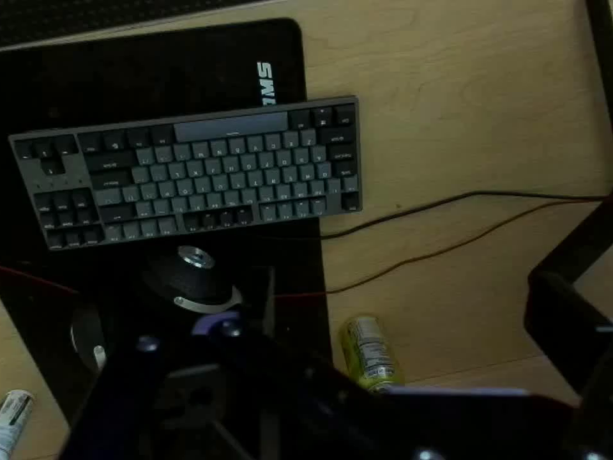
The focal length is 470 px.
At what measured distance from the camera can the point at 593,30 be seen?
0.50 metres

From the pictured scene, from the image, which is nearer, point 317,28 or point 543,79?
point 317,28

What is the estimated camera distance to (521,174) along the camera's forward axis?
58.0 centimetres

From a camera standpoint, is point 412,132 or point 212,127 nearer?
point 212,127

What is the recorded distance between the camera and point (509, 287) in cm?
67.2

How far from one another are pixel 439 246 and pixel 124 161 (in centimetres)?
39.9

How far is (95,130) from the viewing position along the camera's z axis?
18.88 inches

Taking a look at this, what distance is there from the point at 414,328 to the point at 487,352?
143mm

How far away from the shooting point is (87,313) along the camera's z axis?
0.54 metres

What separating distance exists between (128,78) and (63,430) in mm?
549

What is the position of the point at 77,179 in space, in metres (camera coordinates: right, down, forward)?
(-0.240, -0.053, 0.498)

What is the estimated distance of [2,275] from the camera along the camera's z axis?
0.57 metres

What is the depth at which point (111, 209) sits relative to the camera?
0.51 metres

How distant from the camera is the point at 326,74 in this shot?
498 mm

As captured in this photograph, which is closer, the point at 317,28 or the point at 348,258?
the point at 317,28

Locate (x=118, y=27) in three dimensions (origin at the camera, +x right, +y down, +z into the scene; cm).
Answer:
(-18.0, -19.5, 45.6)

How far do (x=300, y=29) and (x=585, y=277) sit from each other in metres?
0.54
